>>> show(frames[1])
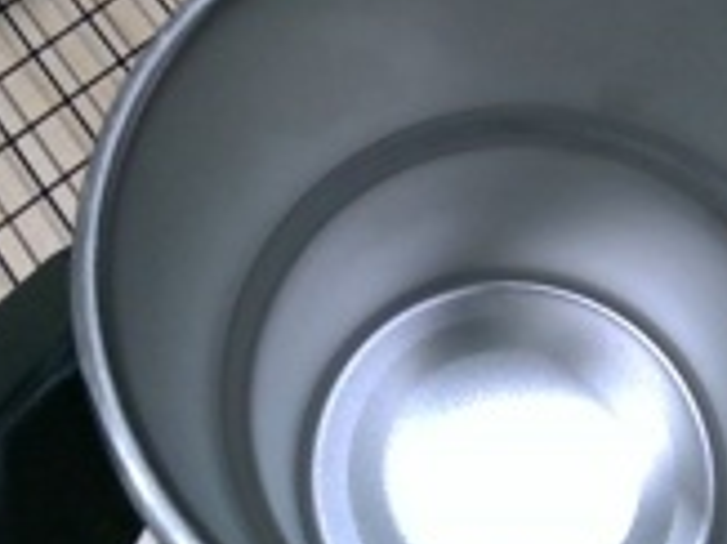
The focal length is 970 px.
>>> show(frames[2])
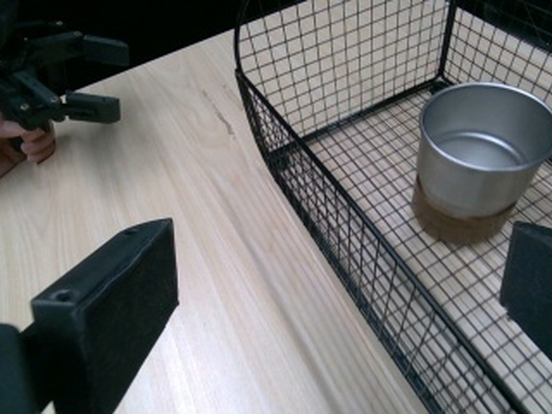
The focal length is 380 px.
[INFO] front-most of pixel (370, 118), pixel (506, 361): Pixel (506, 361)
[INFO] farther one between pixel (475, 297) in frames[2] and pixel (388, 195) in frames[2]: Pixel (388, 195) in frames[2]
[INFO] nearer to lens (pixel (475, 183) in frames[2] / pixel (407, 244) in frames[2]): Pixel (475, 183) in frames[2]
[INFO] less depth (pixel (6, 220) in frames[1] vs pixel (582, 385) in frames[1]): Pixel (582, 385) in frames[1]
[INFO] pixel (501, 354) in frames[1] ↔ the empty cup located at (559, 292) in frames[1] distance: 0.009 meters
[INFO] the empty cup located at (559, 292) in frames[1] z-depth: 0.098 meters
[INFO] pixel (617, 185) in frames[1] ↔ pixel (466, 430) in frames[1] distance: 0.030 meters
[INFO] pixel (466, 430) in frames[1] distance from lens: 0.099 meters
